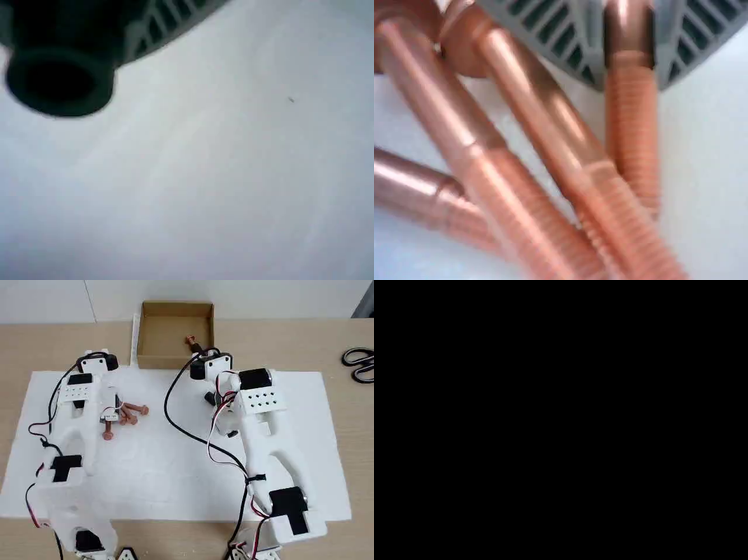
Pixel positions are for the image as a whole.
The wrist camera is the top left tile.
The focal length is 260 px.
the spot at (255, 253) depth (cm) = 24.9
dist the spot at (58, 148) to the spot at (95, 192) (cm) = 4.8
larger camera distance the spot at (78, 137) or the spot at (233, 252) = spot at (233, 252)
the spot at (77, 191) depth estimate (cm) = 22.7
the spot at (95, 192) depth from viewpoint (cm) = 22.7
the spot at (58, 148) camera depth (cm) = 21.4
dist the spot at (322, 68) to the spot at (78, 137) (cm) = 19.1
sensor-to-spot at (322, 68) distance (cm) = 19.2
